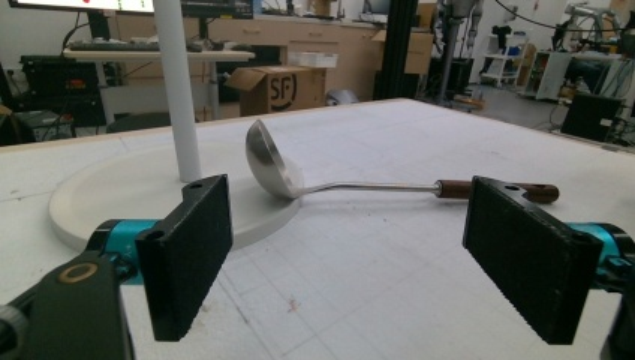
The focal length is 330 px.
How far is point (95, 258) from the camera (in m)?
0.063
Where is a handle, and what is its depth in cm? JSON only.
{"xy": [542, 192], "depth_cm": 30.6}
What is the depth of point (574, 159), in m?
0.449
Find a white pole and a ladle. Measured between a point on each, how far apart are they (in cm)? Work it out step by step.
White pole: at (168, 18), depth ≈ 24.0 cm
Ladle: at (265, 161), depth ≈ 25.1 cm
Gap in the image plane ≈ 12.7 cm
Depth gap = 25.1 - 24.0 = 1.1 cm
Distance = √(gap in the image plane² + depth gap²) = √(12.7² + 1.1²) = 12.7 cm
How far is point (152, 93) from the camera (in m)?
1.860
